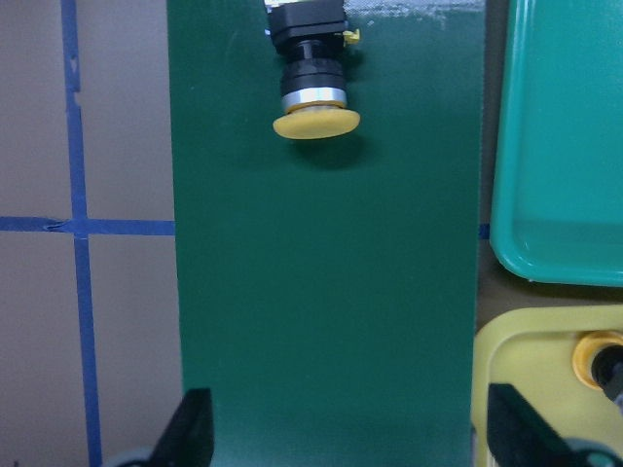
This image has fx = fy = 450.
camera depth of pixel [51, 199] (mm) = 304
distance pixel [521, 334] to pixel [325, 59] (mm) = 189
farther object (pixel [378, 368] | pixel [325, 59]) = pixel [378, 368]
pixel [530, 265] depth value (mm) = 257
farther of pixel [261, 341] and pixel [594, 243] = pixel [594, 243]
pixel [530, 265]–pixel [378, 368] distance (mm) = 107
